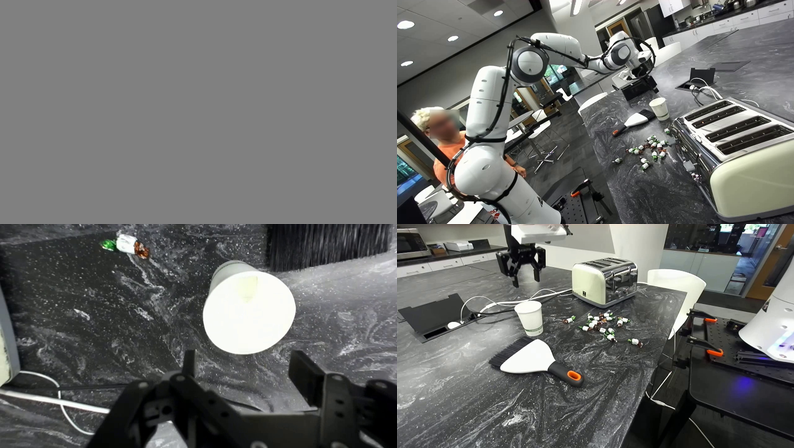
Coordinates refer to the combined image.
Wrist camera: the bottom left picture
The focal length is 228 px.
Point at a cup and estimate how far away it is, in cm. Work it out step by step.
Position in the image: (248, 317)
Endpoints: (208, 294), (287, 331)
Size in pixels = sqrt((287 - 208)**2 + (331 - 294)**2) = 87 px
Physical size ~ 7.9 cm
Distance from the camera = focal length * physical size / size in pixels = 228 * 7.9 / 87 = 20.7 cm
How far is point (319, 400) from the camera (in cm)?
12.7
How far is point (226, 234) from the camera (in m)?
0.281
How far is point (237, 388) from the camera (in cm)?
40.2
